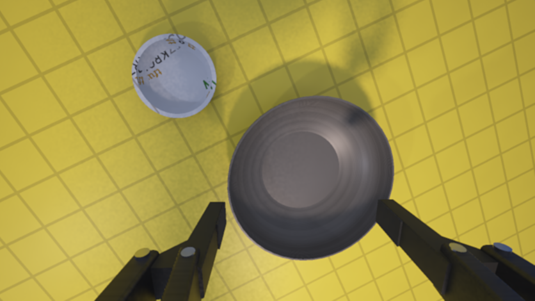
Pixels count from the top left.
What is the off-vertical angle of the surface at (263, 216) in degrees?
56°.
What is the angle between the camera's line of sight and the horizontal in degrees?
75°.
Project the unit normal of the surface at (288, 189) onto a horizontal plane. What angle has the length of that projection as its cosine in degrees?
90°.
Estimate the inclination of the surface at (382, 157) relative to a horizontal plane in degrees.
76°.
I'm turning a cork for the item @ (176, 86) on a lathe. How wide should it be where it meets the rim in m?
0.046 metres.
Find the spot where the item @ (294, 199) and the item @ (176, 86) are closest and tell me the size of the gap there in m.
0.031 metres.
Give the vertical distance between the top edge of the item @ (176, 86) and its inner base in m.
0.010 metres.
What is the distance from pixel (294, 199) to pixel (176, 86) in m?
0.121 metres.
